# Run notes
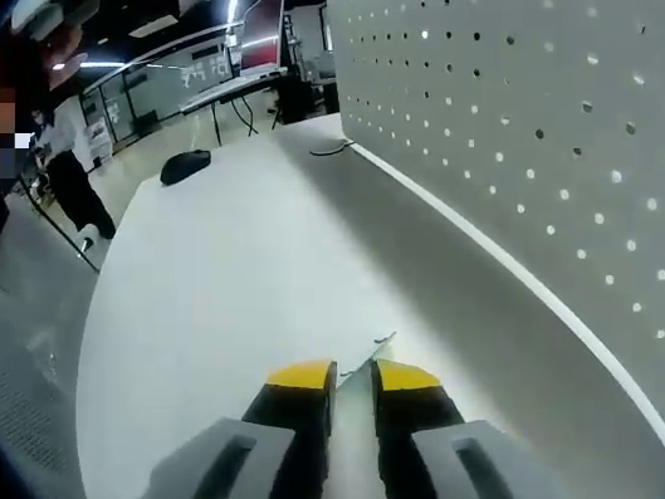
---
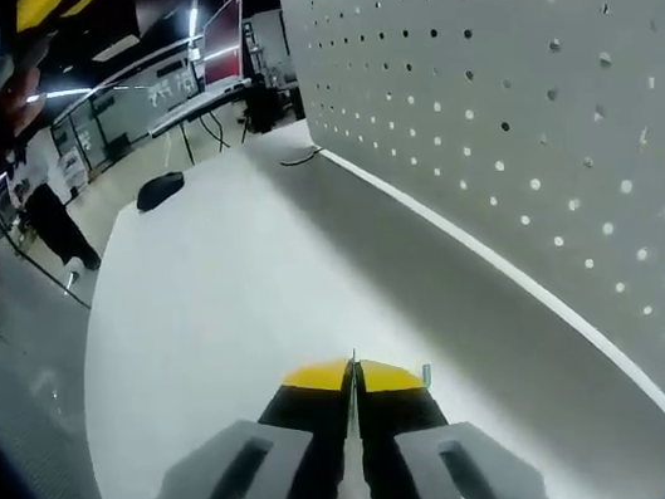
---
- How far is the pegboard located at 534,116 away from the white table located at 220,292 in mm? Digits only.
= 247
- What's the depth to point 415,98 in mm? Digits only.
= 160
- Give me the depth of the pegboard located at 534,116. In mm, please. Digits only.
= 91
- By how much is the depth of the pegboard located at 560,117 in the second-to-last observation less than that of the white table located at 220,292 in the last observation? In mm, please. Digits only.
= 121
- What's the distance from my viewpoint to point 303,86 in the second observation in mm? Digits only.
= 299
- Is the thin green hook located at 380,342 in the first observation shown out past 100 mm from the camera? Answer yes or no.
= yes
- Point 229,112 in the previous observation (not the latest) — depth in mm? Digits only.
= 3493
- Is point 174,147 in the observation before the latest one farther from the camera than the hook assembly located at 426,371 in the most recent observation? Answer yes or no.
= yes
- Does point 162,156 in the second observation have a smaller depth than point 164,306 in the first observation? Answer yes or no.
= no
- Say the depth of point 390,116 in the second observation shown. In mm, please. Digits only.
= 195
